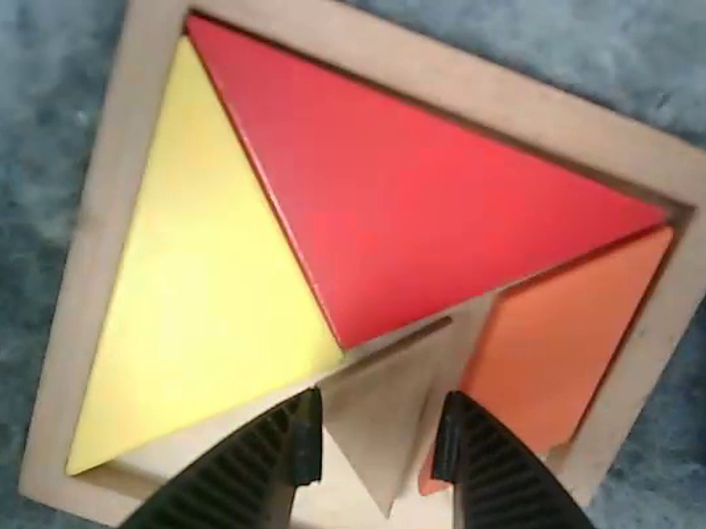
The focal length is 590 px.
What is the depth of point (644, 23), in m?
0.113
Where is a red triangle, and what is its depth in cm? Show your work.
Pixel: (413, 214)
Edge pixels: (335, 331), (428, 113)
Size in the image = sqrt((428 - 335)**2 + (331 - 113)**2) = 237 px
Physical size ~ 4.6 cm
Distance = focal length * physical size / size in the image = 590 * 4.6 / 237 = 11.5 cm
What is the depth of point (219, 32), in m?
0.108
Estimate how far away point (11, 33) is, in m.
0.117
